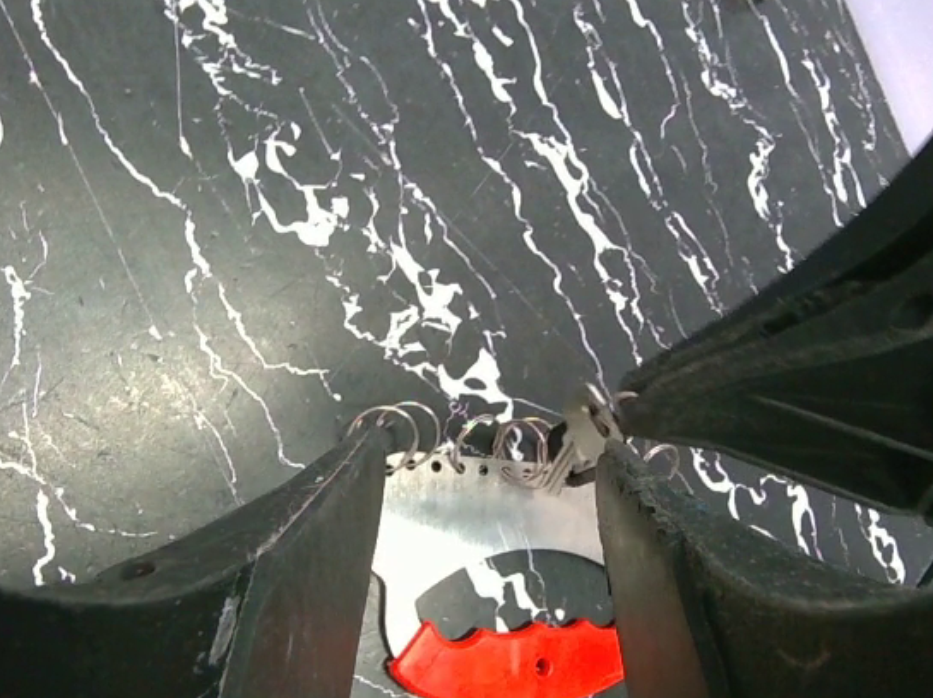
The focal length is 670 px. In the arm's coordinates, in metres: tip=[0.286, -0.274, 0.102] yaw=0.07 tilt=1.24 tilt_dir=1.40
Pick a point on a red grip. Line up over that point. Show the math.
Red grip: at (538, 664)
Going straight down, the gripper lands at: (332, 489)
Offset right in the image ~ 0.080 m
Offset up in the image ~ -0.058 m
Image right, in the arm's axes = (cos(yaw), sin(yaw)) = (cos(0.07), sin(0.07)) = (0.998, 0.070)
Image up, in the arm's axes = (-sin(yaw), cos(yaw)) = (-0.070, 0.998)
Move = offset right * image right + offset up * image up = 0.080 * (0.998, 0.070) + (-0.058) * (-0.070, 0.998) = (0.084, -0.052) m
Goal = tip + move = (0.286, -0.274) + (0.084, -0.052) = (0.370, -0.326) m
Distance to move = sqrt(0.084**2 + (-0.052)**2) = 0.099 m
Lined up to begin with (within 0.02 m)? 0.099 >= 0.02, so no
